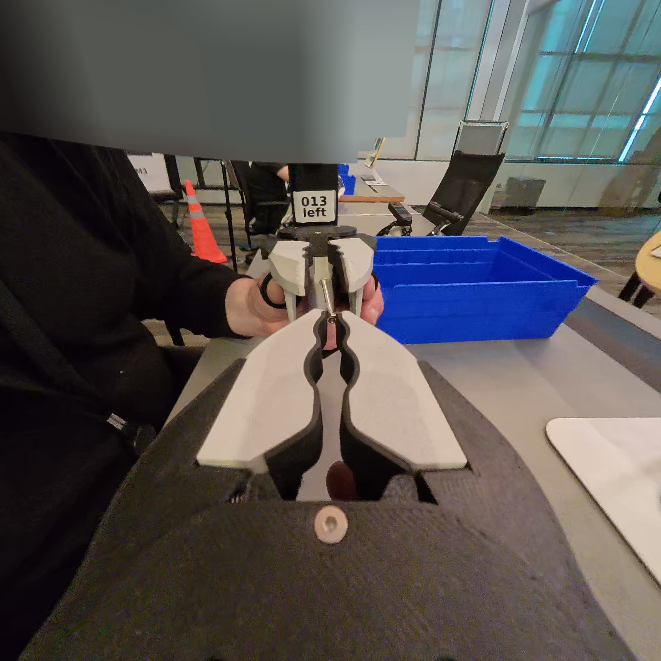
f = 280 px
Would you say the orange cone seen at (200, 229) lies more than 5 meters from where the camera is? No
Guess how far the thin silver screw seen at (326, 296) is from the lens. ~18.0 centimeters
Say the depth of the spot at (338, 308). ~22.3 centimeters
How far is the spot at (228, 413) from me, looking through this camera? ~7.6 centimeters
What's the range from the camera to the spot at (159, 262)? ~34.6 centimeters
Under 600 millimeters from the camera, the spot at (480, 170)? No
